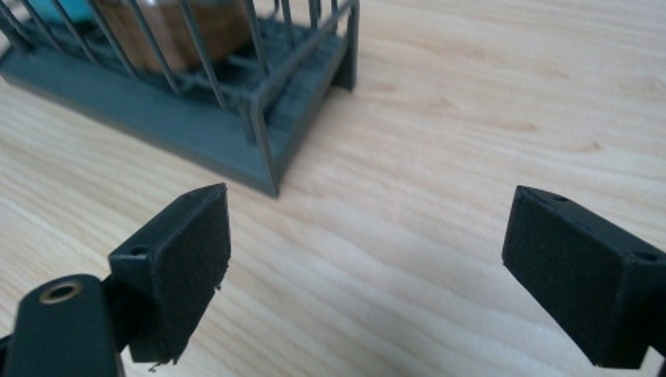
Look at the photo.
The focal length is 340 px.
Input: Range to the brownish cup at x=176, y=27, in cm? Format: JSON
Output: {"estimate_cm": 14.8}
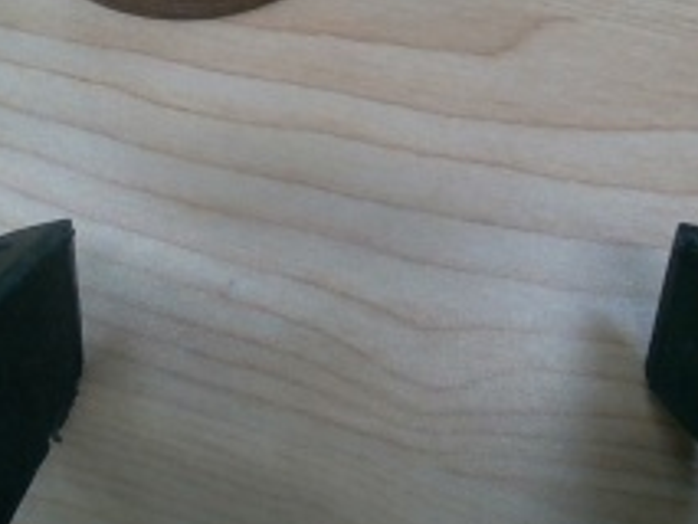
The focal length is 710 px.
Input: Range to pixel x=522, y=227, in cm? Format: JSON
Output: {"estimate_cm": 11.5}
